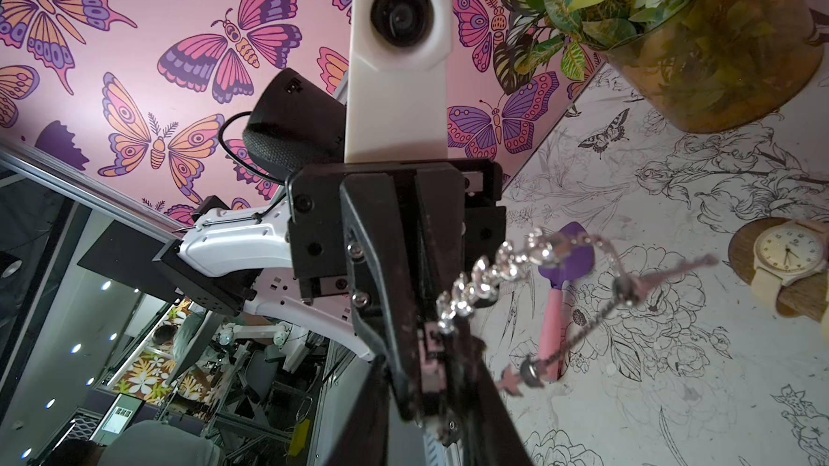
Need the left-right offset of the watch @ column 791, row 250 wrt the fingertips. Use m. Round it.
right: 0.23
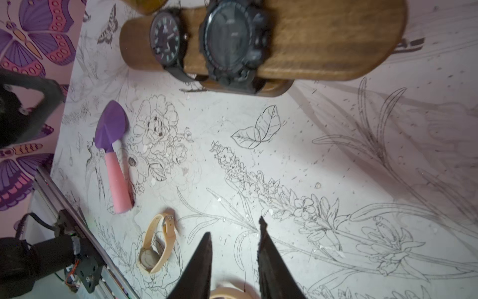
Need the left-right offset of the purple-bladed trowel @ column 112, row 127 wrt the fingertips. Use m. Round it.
left: 0.23
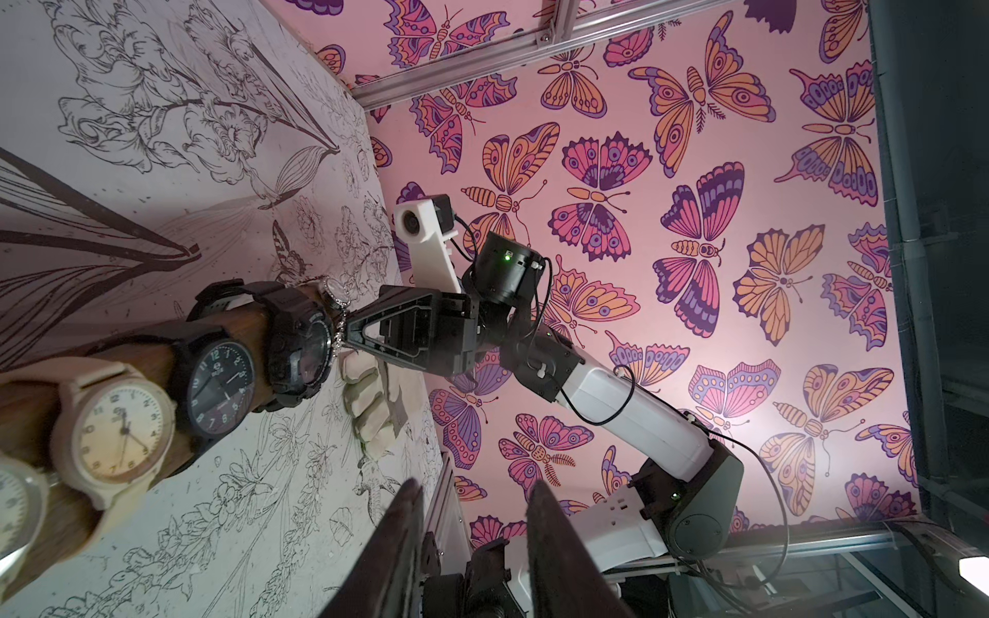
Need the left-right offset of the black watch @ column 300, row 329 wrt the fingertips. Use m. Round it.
left: 0.10
